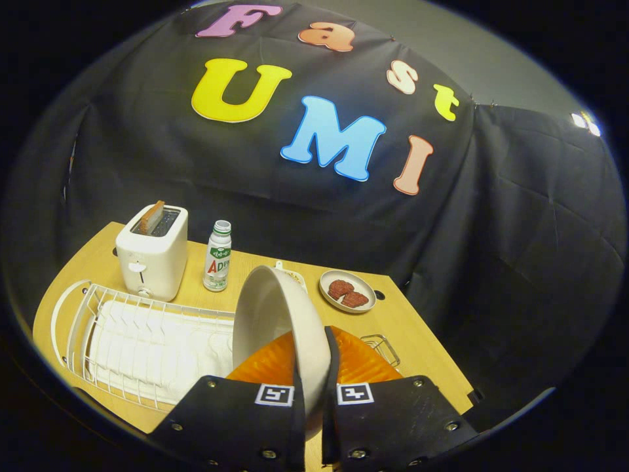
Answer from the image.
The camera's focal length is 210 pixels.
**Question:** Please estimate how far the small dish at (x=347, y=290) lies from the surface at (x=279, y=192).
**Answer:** 41.7 cm

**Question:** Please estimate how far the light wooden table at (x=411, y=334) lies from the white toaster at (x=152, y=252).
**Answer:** 67.0 cm

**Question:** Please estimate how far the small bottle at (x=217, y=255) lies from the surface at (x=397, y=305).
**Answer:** 57.4 cm

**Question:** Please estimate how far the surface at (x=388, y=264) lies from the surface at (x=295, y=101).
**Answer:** 90.0 cm

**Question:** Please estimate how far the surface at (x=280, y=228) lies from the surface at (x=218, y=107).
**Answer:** 51.8 cm

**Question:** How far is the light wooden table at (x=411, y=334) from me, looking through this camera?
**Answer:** 51.5 cm

